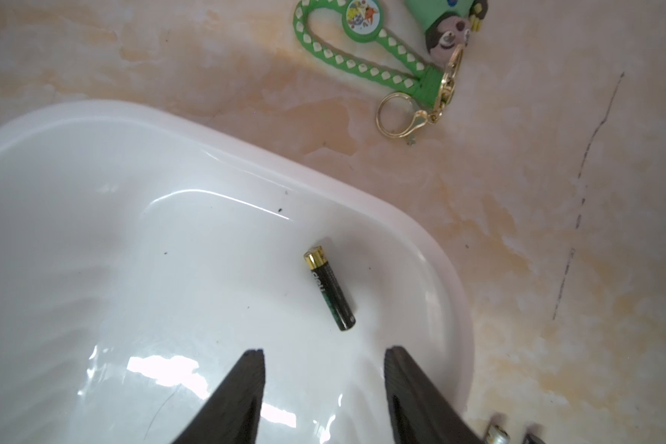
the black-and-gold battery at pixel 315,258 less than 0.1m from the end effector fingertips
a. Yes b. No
a
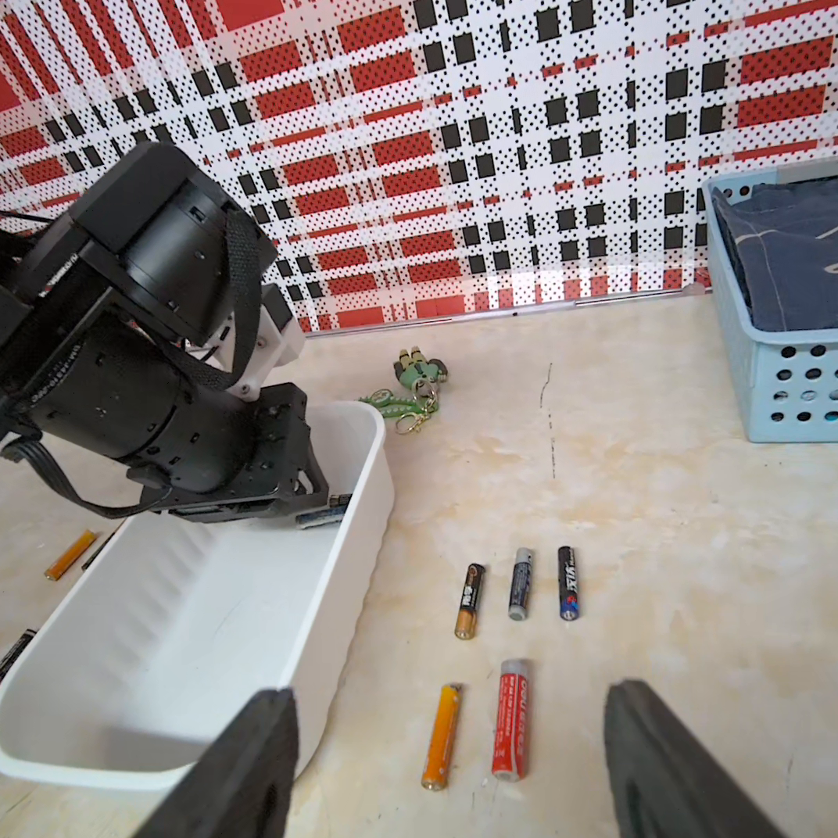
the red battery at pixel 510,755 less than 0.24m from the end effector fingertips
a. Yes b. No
a
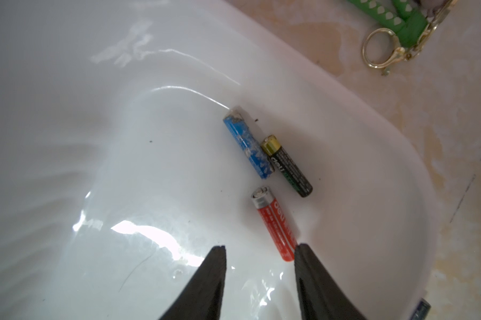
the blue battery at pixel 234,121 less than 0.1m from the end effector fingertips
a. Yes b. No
a
